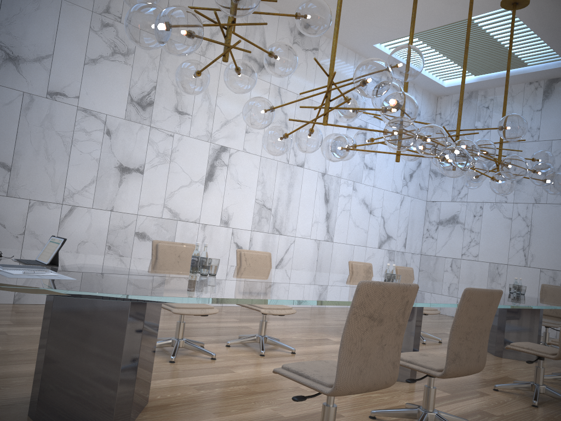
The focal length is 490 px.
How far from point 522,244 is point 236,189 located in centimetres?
585

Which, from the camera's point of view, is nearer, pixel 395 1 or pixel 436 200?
pixel 395 1

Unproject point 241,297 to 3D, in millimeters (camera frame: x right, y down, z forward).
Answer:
(-185, 418, 2326)

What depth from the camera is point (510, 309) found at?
249 inches

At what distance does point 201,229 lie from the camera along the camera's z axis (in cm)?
740

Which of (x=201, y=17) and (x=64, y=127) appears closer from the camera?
(x=64, y=127)

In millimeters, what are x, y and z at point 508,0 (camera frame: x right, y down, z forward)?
(2936, -2696, 6251)

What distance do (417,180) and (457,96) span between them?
7.02 feet

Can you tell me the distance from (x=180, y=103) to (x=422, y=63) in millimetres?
4250

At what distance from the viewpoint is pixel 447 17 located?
775cm

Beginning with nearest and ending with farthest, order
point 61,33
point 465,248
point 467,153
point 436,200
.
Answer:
point 467,153 → point 61,33 → point 465,248 → point 436,200

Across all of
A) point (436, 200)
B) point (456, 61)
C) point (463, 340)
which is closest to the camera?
point (463, 340)

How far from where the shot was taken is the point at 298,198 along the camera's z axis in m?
8.69

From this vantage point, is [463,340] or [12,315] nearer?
[463,340]

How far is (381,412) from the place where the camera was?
333cm

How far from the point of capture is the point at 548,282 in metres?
9.15

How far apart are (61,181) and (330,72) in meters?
3.79

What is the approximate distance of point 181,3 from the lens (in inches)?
278

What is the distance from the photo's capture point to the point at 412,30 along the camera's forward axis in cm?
484

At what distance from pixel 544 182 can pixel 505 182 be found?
1.57 feet

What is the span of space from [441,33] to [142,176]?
5694mm

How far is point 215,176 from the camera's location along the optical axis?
753 cm

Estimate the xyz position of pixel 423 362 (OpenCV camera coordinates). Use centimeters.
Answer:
(93, 100, 318)
